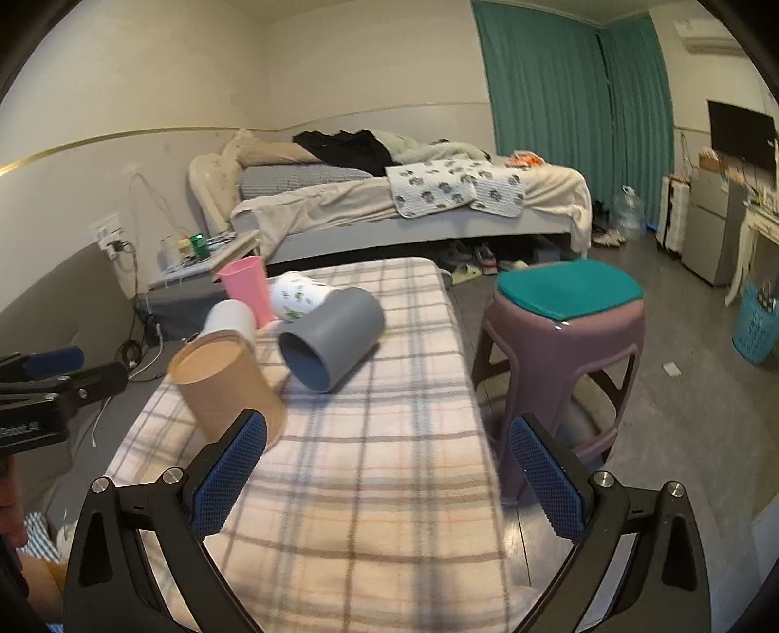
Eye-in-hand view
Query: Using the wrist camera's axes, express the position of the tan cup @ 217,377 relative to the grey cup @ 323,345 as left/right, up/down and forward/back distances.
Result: 2.6 inches to the left, then 0.8 inches down, then 2.6 inches back
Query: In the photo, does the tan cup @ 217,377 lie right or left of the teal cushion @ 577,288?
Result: Left
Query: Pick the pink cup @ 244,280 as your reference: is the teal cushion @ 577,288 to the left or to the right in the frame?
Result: Right
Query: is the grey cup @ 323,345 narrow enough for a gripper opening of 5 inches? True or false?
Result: True
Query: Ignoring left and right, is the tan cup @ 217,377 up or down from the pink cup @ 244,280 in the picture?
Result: Down
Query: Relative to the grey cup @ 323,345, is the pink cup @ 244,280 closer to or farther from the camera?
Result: Farther
